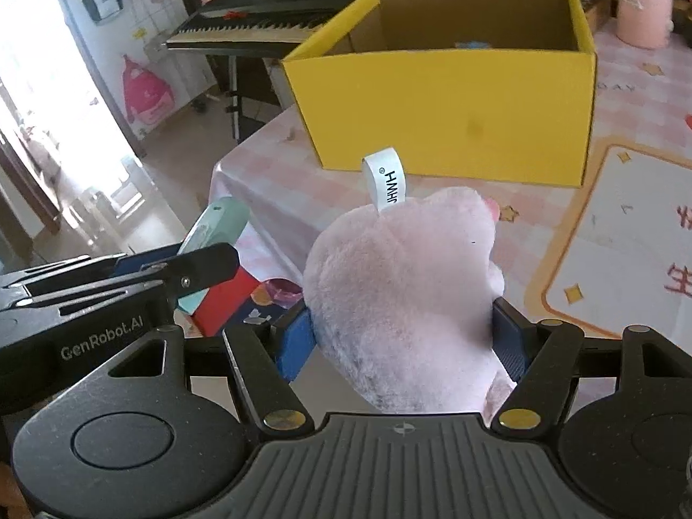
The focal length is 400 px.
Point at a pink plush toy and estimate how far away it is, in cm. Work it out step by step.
Location: (402, 283)
Edges: (312, 318), (491, 302)
Size in the image = sqrt((491 - 312)^2 + (318 - 302)^2) = 180 px
Actual size: about 5.4 cm
Distance = focal length * actual size / size in the image = 400 * 5.4 / 180 = 12.0 cm
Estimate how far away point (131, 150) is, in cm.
217.6
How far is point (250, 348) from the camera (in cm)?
7.9
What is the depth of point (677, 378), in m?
0.058
